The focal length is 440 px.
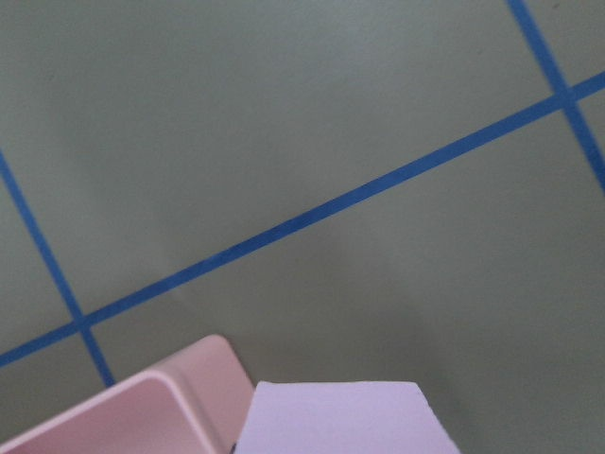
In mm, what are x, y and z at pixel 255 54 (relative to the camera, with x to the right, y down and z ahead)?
(-34, -124, 316)

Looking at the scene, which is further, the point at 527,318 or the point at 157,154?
the point at 157,154

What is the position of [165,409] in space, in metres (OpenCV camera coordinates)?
(-0.106, 0.143, 0.339)

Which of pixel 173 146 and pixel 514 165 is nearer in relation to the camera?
pixel 514 165

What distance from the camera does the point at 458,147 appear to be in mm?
302

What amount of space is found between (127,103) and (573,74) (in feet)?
1.04

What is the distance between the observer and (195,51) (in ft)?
1.06

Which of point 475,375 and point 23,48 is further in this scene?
point 23,48

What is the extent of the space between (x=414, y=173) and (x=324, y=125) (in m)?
0.07

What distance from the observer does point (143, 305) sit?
13.36 inches

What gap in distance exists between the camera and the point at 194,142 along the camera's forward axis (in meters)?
0.33

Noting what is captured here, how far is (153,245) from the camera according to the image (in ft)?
1.10

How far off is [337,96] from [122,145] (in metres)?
0.17

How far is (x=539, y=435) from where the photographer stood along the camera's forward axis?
30.7cm

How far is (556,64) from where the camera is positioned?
0.29 meters

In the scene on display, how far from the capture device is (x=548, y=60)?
0.954ft

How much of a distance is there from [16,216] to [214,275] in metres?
0.17

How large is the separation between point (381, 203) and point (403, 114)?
64 millimetres

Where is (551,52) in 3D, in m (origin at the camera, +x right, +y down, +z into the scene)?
(0.166, -0.115, 0.290)

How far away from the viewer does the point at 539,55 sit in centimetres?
29.1

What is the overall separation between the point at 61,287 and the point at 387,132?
0.28 metres
